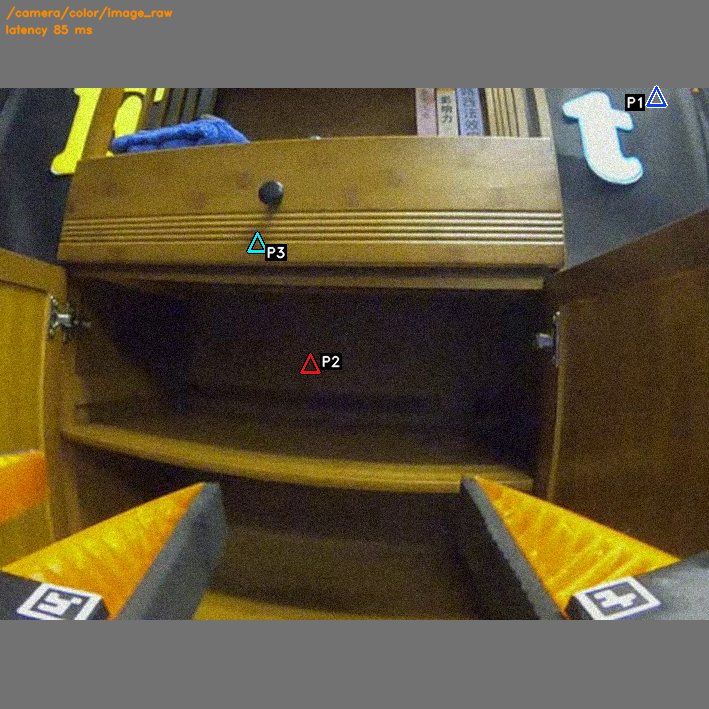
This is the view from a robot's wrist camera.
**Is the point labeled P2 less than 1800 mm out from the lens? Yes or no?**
yes

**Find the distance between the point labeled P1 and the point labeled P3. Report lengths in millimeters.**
1217

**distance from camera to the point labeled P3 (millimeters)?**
454

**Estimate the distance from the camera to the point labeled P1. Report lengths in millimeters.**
941

